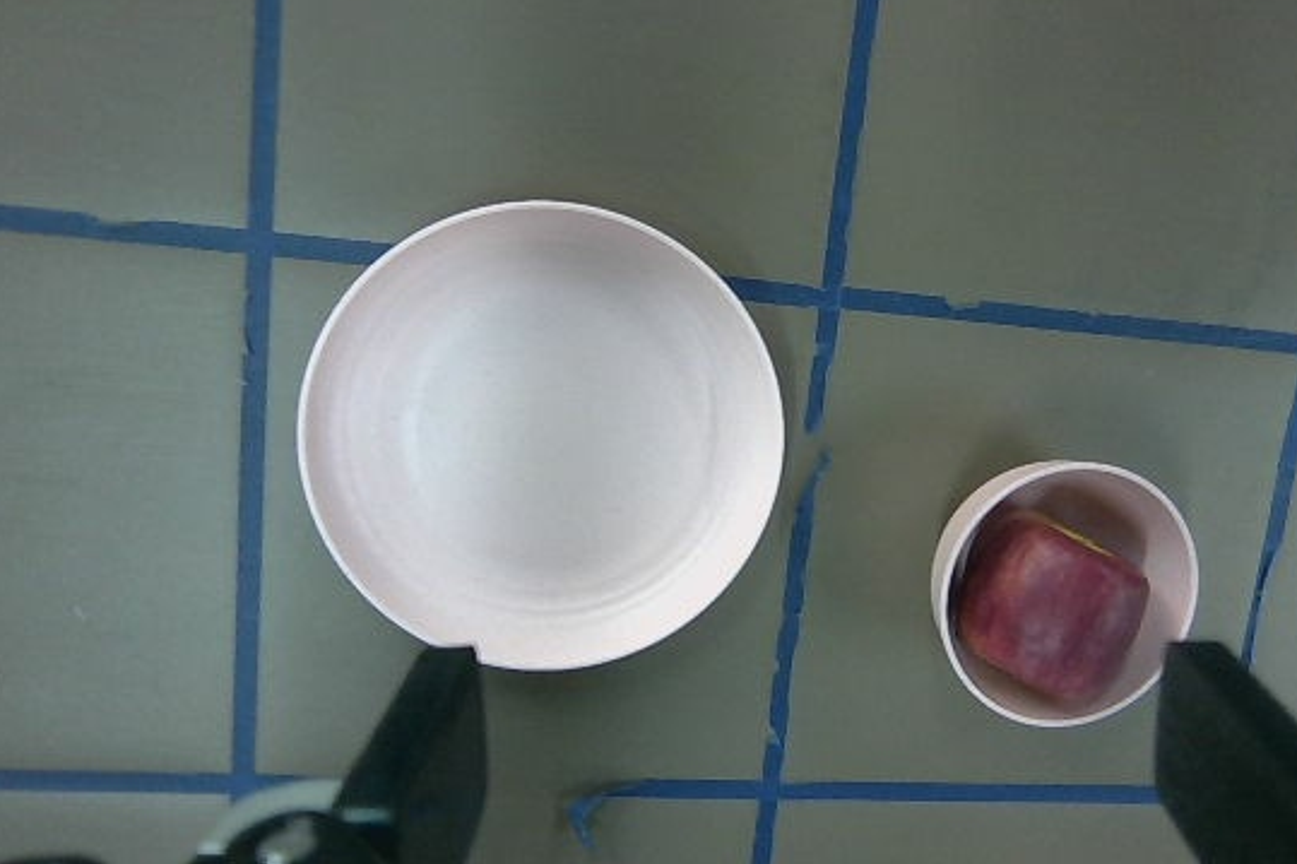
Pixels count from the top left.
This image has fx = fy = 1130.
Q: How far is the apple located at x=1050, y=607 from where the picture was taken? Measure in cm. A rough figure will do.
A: Approx. 48 cm
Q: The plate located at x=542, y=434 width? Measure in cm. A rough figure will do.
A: Approx. 20 cm
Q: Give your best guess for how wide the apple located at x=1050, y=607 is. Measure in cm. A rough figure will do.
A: Approx. 8 cm
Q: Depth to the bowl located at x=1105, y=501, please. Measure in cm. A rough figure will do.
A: Approx. 52 cm
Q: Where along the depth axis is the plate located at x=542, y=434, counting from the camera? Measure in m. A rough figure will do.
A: Approx. 0.49 m
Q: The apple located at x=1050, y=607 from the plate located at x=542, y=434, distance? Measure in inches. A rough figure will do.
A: Approx. 9 in
